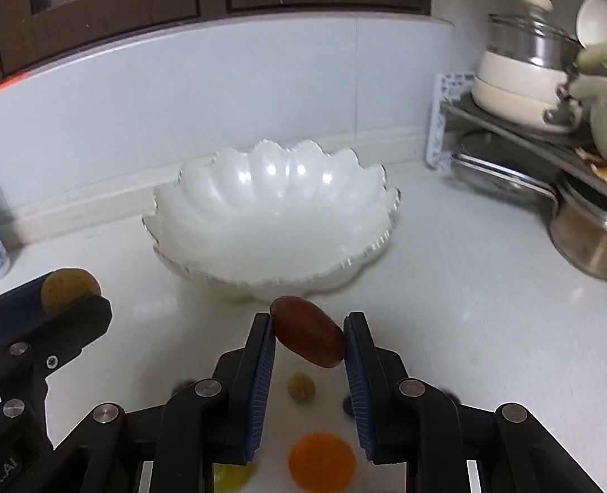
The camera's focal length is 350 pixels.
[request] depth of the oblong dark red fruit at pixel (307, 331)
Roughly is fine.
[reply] Roughly 116mm.
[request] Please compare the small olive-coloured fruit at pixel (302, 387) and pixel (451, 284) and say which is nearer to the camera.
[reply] The small olive-coloured fruit at pixel (302, 387) is the nearer one.
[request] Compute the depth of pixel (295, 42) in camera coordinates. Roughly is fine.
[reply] Somewhere near 422mm.
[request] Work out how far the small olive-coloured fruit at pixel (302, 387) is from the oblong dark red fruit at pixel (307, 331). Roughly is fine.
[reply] It comes to 161mm.
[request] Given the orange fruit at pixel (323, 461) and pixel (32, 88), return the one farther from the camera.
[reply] Looks like pixel (32, 88).
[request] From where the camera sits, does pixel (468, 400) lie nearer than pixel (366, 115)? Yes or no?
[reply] yes
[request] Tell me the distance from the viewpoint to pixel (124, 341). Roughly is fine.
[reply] Somewhere near 310mm.
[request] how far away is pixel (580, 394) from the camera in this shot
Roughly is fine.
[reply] 224mm, roughly.
